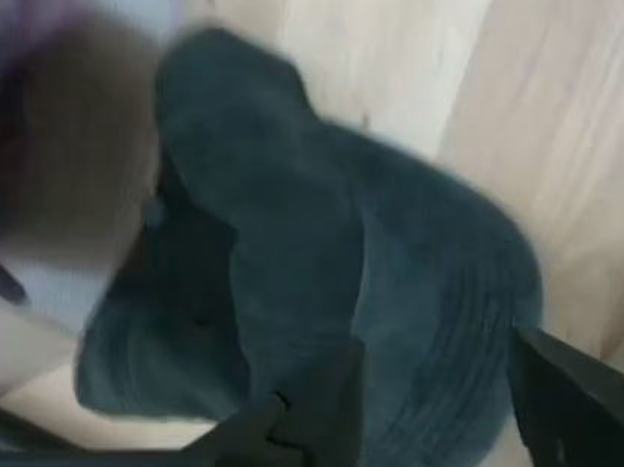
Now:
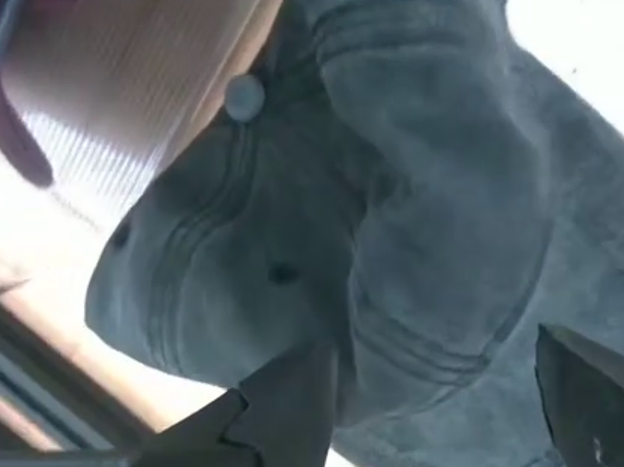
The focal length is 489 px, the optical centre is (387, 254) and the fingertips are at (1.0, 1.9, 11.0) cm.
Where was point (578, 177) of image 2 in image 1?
[378, 190]
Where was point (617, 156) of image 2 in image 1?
[408, 170]
